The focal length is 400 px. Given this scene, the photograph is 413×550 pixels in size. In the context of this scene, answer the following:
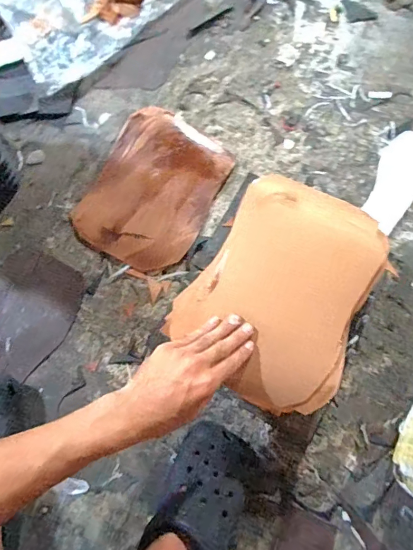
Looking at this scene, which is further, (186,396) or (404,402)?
(404,402)

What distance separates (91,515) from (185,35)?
2.642 feet

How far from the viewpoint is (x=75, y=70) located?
737mm

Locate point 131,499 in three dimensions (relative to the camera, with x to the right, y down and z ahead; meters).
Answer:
(-0.104, 0.304, 0.585)

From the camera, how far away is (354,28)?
72.4 centimetres

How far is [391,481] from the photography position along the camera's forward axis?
1.906 feet

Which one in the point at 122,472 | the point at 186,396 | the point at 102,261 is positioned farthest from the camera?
the point at 102,261

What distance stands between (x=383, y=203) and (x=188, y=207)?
1.078 feet

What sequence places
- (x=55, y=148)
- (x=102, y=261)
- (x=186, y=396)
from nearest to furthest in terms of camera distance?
(x=186, y=396), (x=102, y=261), (x=55, y=148)

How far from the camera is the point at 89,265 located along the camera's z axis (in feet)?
2.142

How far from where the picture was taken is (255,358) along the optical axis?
19.40 inches

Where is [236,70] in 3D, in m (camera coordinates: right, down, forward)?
(0.057, -0.390, 0.715)

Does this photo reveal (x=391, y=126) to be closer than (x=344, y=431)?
No

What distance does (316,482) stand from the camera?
591 millimetres

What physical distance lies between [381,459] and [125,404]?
394mm

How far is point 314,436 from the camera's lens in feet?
1.980

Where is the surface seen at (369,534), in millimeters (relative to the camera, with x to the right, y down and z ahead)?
(217, 342, 572)

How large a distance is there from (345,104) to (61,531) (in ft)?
2.623

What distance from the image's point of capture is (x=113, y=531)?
1.887ft

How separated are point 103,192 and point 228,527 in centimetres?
52.3

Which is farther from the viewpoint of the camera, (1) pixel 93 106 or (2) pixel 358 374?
(1) pixel 93 106

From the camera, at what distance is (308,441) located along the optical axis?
600mm
